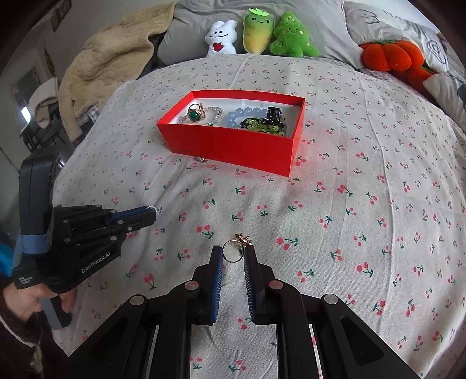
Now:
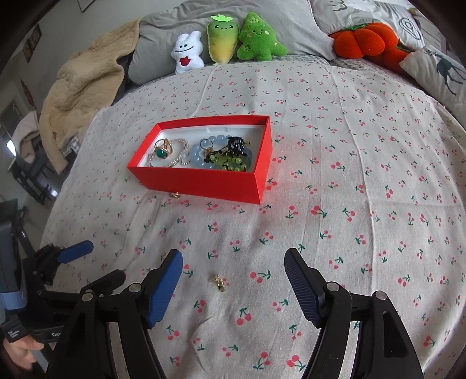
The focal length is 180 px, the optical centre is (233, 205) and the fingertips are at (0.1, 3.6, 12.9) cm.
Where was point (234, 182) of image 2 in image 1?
[271, 146]
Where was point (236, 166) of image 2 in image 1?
[274, 133]
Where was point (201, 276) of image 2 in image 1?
[222, 238]
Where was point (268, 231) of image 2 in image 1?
[297, 199]
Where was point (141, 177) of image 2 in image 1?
[169, 138]
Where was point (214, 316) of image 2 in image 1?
[232, 282]
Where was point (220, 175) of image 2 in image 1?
[258, 137]
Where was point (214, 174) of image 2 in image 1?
[252, 135]
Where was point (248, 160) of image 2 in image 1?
[284, 131]
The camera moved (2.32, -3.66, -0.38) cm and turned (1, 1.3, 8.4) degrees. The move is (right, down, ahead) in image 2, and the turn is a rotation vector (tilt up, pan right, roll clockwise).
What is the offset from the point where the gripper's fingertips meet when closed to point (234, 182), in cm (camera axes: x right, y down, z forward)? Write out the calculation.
Same point in image 1: (271, 146)
Lens distortion: too large to triangulate
Depth ~ 17.7 cm
Right of the camera = (x - centre x) * depth / focal length = (234 - 233) * 17.7 / 180 = 0.1 cm
Down from the camera = (y - centre y) * depth / focal length = (182 - 205) * 17.7 / 180 = -2.3 cm
Offset = (right, down, depth) - fingertips = (0.1, -2.3, 17.7) - (0.1, 3.6, 12.9) = (0.0, -5.9, 4.8) cm
Between the fingers? no
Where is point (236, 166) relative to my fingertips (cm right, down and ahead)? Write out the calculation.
Same point in image 1: (274, 133)
Lens distortion: too large to triangulate
Depth ~ 17.7 cm
Right of the camera = (x - centre x) * depth / focal length = (236 - 233) * 17.7 / 180 = 0.3 cm
Down from the camera = (y - centre y) * depth / focal length = (166 - 205) * 17.7 / 180 = -3.8 cm
Offset = (right, down, depth) - fingertips = (0.3, -3.8, 17.7) - (0.1, 3.6, 12.9) = (0.2, -7.4, 4.8) cm
Between the fingers? no
